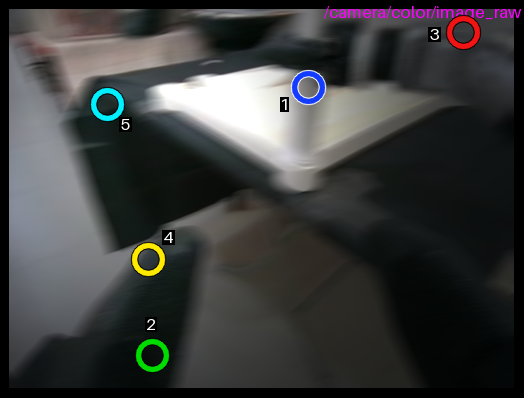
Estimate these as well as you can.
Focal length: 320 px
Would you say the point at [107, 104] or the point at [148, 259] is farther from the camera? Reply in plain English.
That's the point at [107, 104].

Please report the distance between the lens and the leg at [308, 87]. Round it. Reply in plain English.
It's about 31cm away.

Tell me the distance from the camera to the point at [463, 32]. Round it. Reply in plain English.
Estimated at 26cm.

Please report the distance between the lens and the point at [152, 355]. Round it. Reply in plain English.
The camera is 6cm from the point at [152, 355].

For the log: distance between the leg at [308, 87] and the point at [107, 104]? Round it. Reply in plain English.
About 61cm, straight-line.

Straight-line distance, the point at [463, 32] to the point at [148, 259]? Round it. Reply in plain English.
About 30cm.

